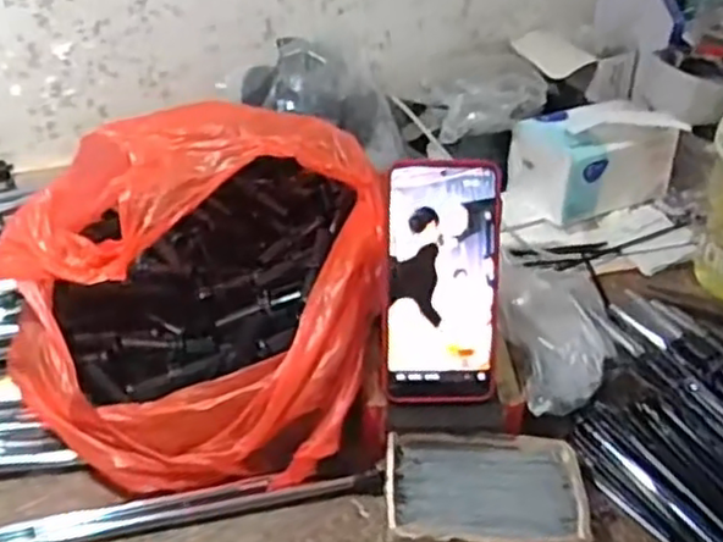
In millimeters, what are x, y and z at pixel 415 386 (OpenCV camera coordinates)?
(38, 80, 562)

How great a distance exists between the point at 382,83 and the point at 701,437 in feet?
1.673

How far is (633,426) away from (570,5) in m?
0.567

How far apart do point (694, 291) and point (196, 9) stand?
1.810 feet

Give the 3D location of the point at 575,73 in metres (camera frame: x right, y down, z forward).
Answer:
(0.244, -0.224, 0.924)

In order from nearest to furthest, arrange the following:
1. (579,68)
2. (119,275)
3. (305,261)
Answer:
(119,275) < (305,261) < (579,68)

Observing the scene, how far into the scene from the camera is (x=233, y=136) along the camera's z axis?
60.0 centimetres

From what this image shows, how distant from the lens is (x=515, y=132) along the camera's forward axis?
2.716 ft

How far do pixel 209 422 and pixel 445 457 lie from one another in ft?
0.534

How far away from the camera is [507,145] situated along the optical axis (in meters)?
0.840

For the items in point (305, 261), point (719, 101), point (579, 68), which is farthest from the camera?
point (579, 68)

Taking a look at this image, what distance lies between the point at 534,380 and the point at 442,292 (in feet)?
0.333

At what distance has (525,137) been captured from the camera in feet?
2.679

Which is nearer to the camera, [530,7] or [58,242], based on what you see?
[58,242]

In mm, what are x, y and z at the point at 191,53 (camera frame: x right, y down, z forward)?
(-171, -218, 818)

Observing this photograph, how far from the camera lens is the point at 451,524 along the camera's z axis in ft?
1.735

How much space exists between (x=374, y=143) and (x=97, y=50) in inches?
10.89

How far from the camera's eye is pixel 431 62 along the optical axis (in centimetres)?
91.2

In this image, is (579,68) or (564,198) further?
(579,68)

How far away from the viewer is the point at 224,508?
1.846 feet

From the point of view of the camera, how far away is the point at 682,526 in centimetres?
54.4

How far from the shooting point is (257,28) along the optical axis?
0.825 m

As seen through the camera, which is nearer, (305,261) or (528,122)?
(305,261)
